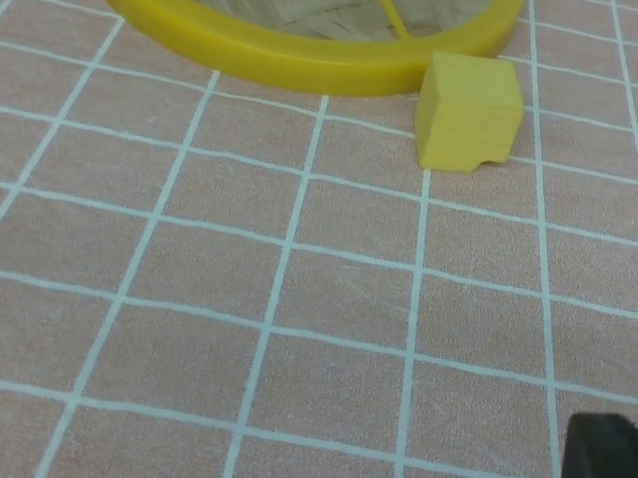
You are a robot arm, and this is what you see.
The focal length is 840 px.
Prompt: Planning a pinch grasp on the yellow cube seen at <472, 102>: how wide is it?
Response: roughly 43 millimeters

